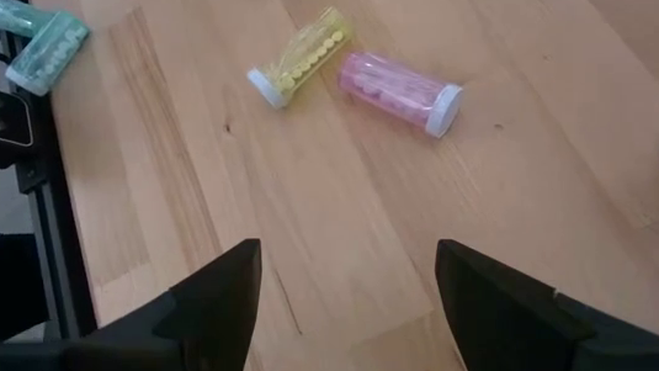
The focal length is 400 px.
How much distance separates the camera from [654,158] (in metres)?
0.186

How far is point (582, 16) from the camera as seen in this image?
20.9 centimetres

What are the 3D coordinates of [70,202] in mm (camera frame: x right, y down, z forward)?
(-179, 12, 270)

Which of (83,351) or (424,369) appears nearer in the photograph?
(83,351)

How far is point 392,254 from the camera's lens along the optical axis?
20.5 cm

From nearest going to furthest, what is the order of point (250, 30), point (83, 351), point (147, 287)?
point (83, 351) → point (147, 287) → point (250, 30)

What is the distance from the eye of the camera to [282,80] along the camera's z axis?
22.5 cm

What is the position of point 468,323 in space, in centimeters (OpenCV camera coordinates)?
(3.1, 3.1, 9.1)

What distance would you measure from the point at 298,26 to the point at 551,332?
0.750 feet

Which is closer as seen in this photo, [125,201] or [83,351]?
[83,351]

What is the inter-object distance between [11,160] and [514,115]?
31.3 cm

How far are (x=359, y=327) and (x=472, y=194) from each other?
3.46 inches

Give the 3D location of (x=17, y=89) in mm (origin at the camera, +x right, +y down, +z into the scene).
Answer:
(-230, -71, 286)

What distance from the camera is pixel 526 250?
191mm

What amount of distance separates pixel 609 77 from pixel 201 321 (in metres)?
0.222

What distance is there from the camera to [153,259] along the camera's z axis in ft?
0.786

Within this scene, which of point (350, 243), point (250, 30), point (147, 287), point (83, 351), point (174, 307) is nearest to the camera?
point (83, 351)

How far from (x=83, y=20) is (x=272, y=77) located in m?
0.189

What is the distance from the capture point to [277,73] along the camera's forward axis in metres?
0.225

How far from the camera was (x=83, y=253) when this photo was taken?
254mm

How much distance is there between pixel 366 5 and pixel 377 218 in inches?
5.09

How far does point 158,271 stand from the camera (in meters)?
0.237

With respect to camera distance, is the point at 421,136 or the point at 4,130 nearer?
the point at 421,136
